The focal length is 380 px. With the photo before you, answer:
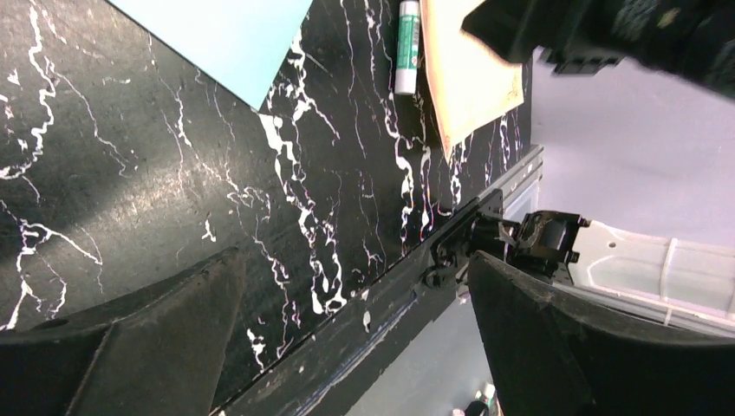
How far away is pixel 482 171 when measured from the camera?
550 millimetres

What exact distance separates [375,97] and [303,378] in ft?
0.881

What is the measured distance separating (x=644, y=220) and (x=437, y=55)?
0.534m

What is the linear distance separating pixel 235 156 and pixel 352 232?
0.141 m

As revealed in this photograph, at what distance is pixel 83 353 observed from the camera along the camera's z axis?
2.50 inches

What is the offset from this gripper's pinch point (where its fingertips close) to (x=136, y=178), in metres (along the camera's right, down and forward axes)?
(-0.125, -0.036, 0.061)

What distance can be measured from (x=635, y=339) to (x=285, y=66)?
264mm

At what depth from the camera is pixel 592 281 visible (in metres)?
0.420

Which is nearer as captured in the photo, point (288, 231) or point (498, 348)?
point (498, 348)

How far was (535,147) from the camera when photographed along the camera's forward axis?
2.305 feet

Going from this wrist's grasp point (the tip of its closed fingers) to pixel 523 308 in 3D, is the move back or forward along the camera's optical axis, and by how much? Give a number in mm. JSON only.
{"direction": "back", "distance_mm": 49}

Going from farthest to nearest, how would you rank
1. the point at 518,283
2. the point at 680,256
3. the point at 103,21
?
the point at 680,256 → the point at 103,21 → the point at 518,283

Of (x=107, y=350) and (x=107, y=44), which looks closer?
(x=107, y=350)

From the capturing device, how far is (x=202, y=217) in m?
0.244

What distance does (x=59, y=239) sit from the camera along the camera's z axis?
0.189 meters

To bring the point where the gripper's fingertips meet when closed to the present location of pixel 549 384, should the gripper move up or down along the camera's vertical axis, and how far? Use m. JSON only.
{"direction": "down", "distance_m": 0.023}

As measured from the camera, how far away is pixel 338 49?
1.000 ft

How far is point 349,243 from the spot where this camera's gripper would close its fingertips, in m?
0.208

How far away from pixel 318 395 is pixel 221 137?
0.853 feet

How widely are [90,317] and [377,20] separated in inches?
12.85

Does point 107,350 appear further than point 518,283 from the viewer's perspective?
No

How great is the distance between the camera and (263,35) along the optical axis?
0.829 feet

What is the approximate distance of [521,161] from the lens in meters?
0.661

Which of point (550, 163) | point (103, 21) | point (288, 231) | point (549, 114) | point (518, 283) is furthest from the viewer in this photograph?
point (550, 163)

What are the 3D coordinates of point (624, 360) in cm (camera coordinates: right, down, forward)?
(4.4, 2.5, 6.2)

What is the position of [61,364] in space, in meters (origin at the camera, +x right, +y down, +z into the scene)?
(-0.048, 0.024, 0.059)

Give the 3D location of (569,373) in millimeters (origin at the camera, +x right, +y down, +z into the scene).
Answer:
(44, 34, 78)
